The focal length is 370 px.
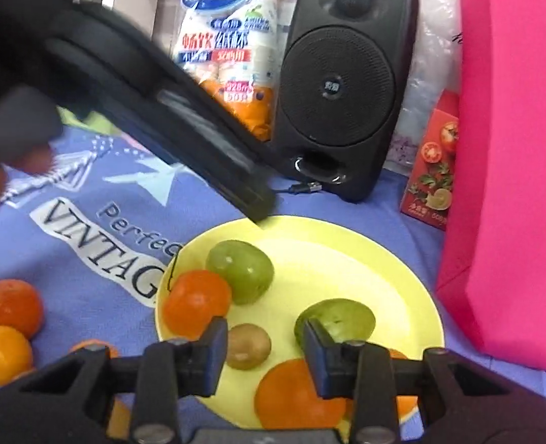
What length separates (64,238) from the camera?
262 millimetres

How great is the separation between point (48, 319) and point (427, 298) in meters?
0.25

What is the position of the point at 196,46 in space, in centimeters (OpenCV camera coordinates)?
(-9.3, -21.7, 42.6)

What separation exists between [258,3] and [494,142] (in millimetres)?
328

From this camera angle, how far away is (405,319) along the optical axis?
244 millimetres

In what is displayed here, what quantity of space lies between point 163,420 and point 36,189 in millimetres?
333

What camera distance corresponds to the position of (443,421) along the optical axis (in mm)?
56

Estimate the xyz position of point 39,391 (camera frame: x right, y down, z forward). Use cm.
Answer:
(-5.1, 3.7, 6.5)

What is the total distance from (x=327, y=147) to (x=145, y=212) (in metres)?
0.18

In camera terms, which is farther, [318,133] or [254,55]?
[254,55]

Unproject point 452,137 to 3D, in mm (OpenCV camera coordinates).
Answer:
(168, -80, 319)

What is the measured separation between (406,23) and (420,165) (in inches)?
5.41

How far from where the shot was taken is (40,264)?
234mm

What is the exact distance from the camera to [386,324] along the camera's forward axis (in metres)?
0.24

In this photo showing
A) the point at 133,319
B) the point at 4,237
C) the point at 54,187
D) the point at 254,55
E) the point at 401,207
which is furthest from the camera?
the point at 254,55

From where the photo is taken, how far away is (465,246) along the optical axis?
23.4 centimetres

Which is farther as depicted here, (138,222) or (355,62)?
(355,62)

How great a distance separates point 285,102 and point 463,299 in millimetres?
256

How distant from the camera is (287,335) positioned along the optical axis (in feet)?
0.74

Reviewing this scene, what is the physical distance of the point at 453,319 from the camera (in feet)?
0.83

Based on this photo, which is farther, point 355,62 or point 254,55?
point 254,55

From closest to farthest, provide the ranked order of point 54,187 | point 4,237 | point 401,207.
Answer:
point 4,237
point 54,187
point 401,207

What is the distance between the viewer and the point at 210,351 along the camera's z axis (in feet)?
0.33
